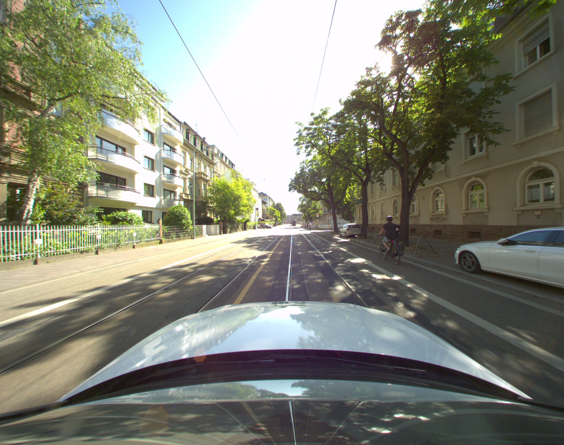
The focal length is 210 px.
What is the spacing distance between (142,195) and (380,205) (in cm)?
2605

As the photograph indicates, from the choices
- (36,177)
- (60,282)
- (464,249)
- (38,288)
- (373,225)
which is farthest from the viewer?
(373,225)

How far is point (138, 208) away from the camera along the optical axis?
21.4 meters

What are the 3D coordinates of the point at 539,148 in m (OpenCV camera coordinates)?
(10.60, -2.98, 8.81)

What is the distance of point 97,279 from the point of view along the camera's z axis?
5.96 metres

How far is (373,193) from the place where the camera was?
27.0 meters

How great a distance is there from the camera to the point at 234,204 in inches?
1290

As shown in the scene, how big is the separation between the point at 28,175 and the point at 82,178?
329cm

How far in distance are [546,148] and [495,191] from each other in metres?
2.56

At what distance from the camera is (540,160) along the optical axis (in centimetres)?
879

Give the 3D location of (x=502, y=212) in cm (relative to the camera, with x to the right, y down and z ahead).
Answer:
(1070, -44, 1044)

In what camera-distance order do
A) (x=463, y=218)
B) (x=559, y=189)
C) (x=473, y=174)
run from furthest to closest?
(x=463, y=218) → (x=473, y=174) → (x=559, y=189)

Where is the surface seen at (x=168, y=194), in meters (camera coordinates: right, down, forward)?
(-15.05, -3.37, 27.05)

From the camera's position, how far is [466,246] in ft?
21.7

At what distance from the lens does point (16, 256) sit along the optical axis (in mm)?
7513

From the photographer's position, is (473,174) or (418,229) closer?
(473,174)

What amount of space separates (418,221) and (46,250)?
883 inches

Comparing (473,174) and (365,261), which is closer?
(365,261)

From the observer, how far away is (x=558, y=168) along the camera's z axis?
8.20 m

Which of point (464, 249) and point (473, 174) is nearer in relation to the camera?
point (464, 249)

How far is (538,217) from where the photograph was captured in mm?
8919

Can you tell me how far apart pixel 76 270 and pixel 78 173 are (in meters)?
6.60

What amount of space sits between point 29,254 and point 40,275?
2.60 m
